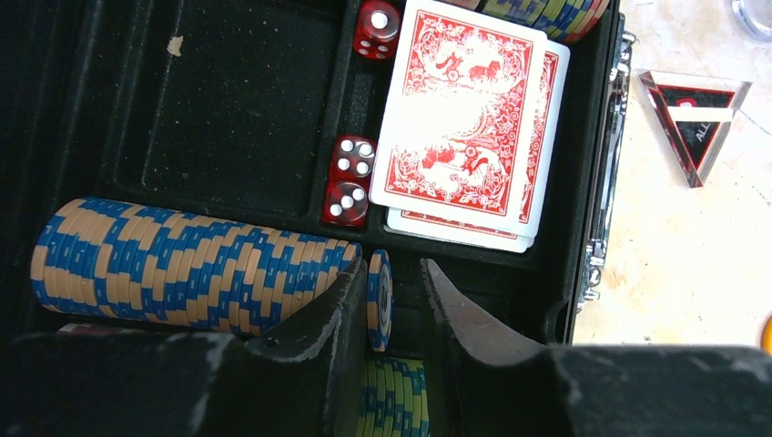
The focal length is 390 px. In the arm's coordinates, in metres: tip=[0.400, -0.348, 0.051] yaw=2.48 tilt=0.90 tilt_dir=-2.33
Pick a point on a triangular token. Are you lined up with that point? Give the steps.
Triangular token: pixel (695, 100)
Spot straight below the gripper: (392, 269)
Offset right in the picture ≈ 0.181 m
Offset up in the picture ≈ 0.089 m
Picture right, in the arm's axes = (cos(yaw), sin(yaw)) = (cos(2.48), sin(2.48)) = (-0.789, 0.614)
Picture up, in the arm's axes = (-sin(yaw), cos(yaw)) = (-0.614, -0.789)
Move = offset right × picture right + offset up × picture up = 0.181 × (-0.789, 0.614) + 0.089 × (-0.614, -0.789) = (-0.197, 0.041) m
Goal = tip + move = (0.400, -0.348) + (-0.197, 0.041) = (0.203, -0.307) m
Distance to move = √((-0.197)² + 0.041²) = 0.201 m
Lined up (within 0.02 m)? 0.201 ≥ 0.02, so no
